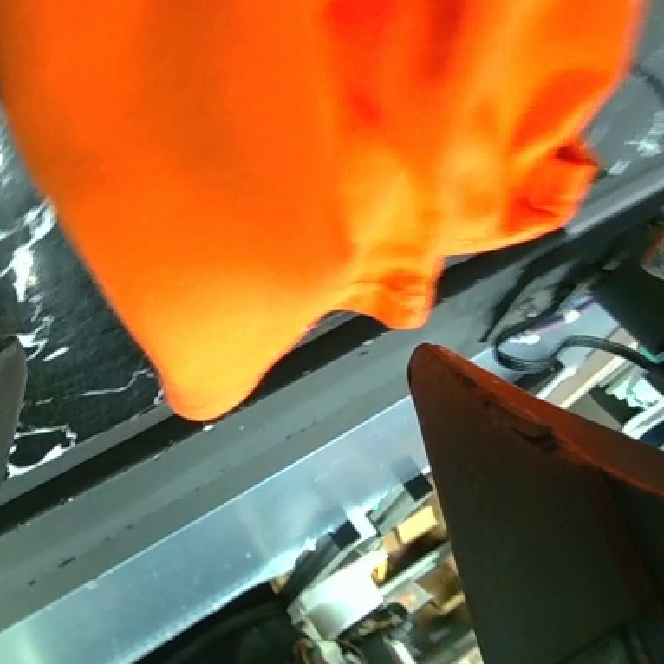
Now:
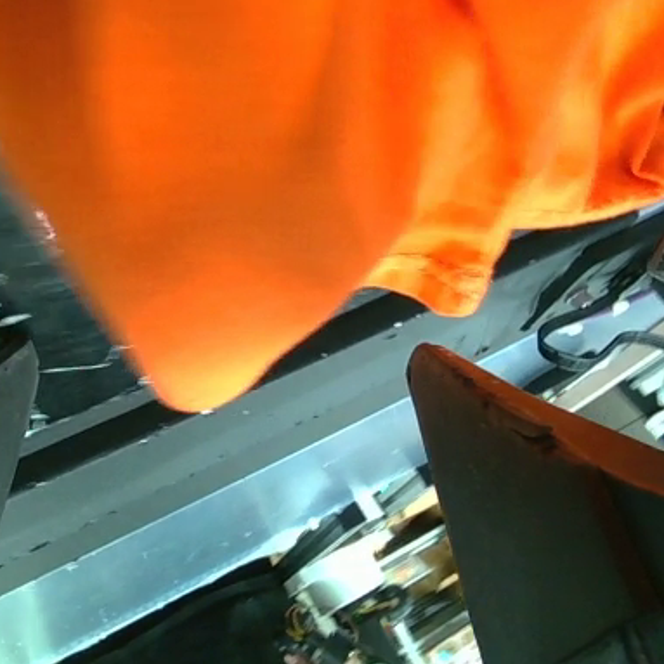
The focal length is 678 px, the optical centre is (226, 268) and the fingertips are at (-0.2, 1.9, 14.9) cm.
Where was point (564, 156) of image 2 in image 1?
[476, 196]
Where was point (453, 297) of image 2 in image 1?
[403, 313]
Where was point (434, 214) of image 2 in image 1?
[378, 248]
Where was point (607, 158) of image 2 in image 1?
[512, 195]
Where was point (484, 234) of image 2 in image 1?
[420, 261]
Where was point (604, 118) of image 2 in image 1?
[504, 165]
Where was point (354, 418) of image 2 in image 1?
[339, 431]
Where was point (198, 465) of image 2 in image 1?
[203, 479]
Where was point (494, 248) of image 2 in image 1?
[430, 272]
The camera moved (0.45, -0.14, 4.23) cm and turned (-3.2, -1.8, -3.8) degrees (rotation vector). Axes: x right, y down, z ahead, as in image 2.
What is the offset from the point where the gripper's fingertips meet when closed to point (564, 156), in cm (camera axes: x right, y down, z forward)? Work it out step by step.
Same point in image 1: (476, 196)
Lens distortion: small
With the camera's turn undone = (476, 196) rotated by (3.2, 1.8, 3.8) degrees = (508, 174)
Shift in x = 508 − 564 = -56 px
Pixels from centre = 508 − 226 = 282 px
Depth = (focal length × move right − pixels from centre × move ahead) ÷ shift = (678 × 0.45 − 282 × 4.23) ÷ (-56) = (305.1 − 1192.86) ÷ (-56) = -887.76 ÷ (-56) = 15.9 cm
Right of the camera = (x − centre x) × depth ÷ focal length = (564 − 226) × 15.9 ÷ 678 = 7.9 cm
Down from the camera = (y − centre y) × depth ÷ focal length = (156 − 268) × 15.9 ÷ 678 = -2.6 cm
From the fingertips = (right, down, depth) − fingertips = (7.9, -2.6, 15.9) − (-0.2, 1.9, 14.9) = (8.1, -4.5, 1.0) cm
Would the fingertips close on that exact spot? no
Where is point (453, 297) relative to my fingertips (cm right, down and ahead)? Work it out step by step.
Same point in image 1: (403, 313)
Lens distortion: small
With the camera's turn undone = (403, 313) rotated by (3.2, 1.8, 3.8) degrees = (423, 288)
Shift in x = 423 − 453 = -30 px
Pixels from centre = 423 − 226 = 197 px
Depth = (focal length × move right − pixels from centre × move ahead) ÷ shift = (678 × 0.45 − 197 × 4.23) ÷ (-30) = (305.1 − 833.31) ÷ (-30) = -528.21 ÷ (-30) = 17.6 cm
Right of the camera = (x − centre x) × depth ÷ focal length = (453 − 226) × 17.6 ÷ 678 = 5.9 cm
Down from the camera = (y − centre y) × depth ÷ focal length = (297 − 268) × 17.6 ÷ 678 = 0.8 cm
From the fingertips = (right, down, depth) − fingertips = (5.9, 0.8, 17.6) − (-0.2, 1.9, 14.9) = (6.1, -1.1, 2.7) cm
Would the fingertips close on that exact spot? no
